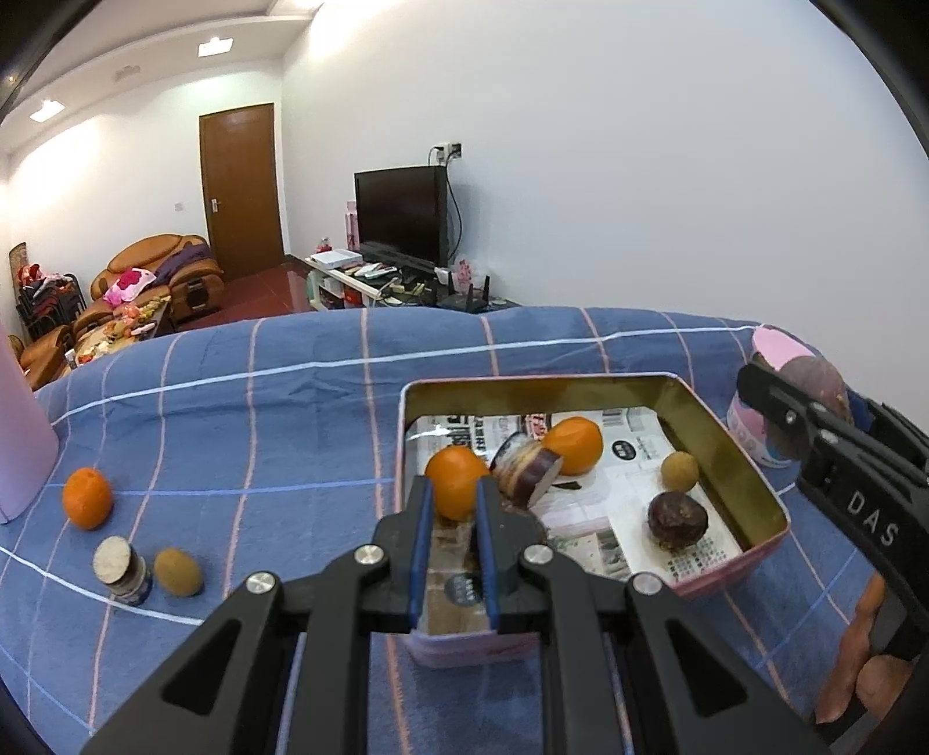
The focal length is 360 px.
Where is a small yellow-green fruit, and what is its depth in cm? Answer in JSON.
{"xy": [679, 470], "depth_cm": 18.8}
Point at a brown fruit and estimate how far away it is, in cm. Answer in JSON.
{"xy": [679, 520], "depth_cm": 15.0}
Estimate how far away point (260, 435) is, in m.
0.222
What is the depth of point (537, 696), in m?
0.108
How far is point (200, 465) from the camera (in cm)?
20.3
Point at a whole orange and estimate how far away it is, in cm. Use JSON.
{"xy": [453, 470], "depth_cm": 17.6}
